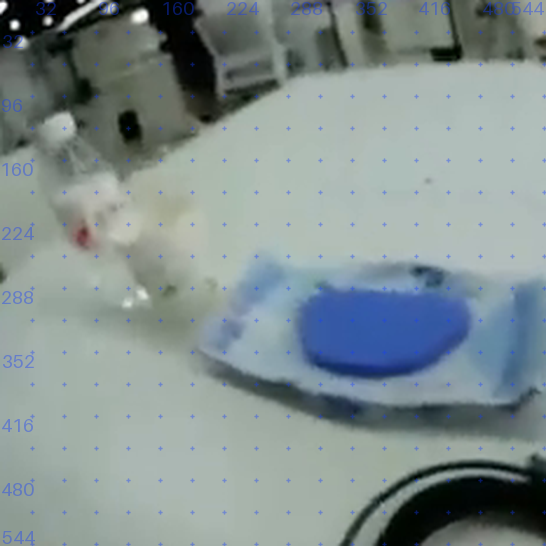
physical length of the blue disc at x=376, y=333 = 4.0 inches
